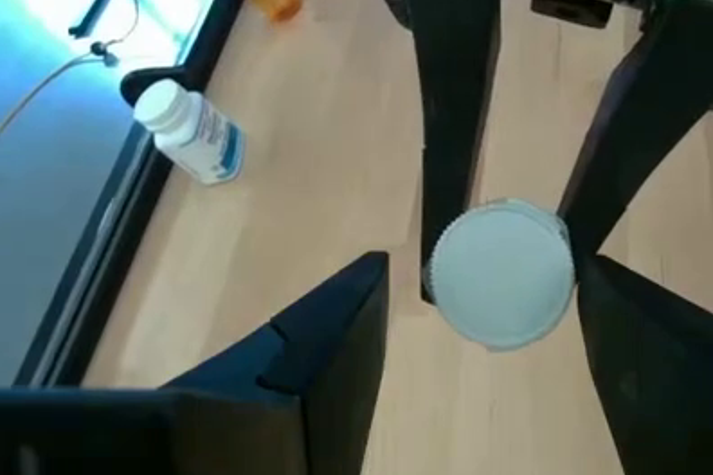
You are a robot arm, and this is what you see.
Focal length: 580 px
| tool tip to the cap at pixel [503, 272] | 0.4 centimeters |
